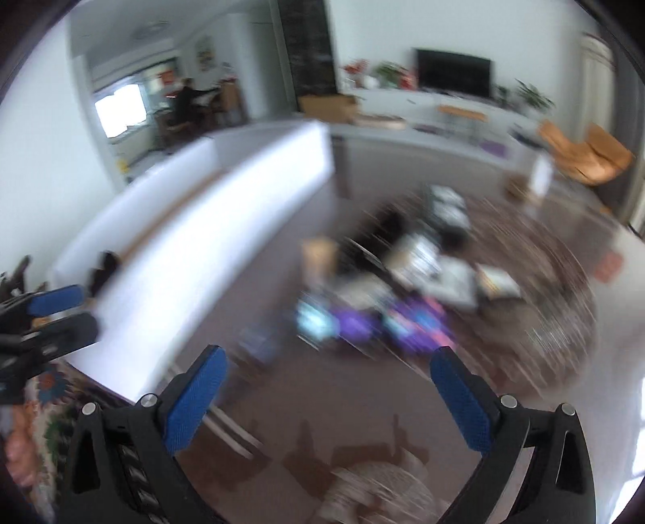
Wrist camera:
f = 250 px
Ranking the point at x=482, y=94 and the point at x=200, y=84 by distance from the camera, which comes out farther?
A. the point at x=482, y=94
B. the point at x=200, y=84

B

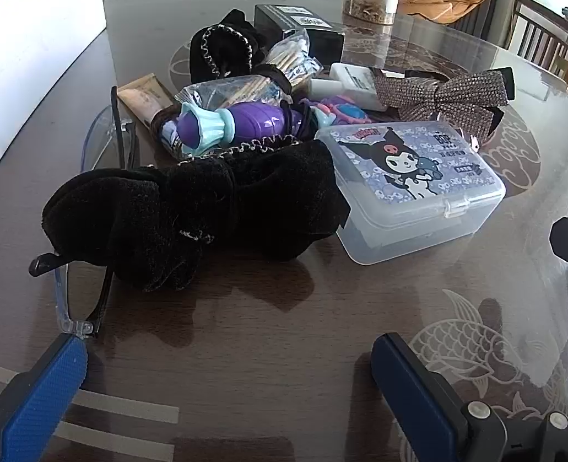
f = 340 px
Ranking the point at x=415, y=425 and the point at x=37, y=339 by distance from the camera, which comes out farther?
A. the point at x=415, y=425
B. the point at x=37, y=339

B

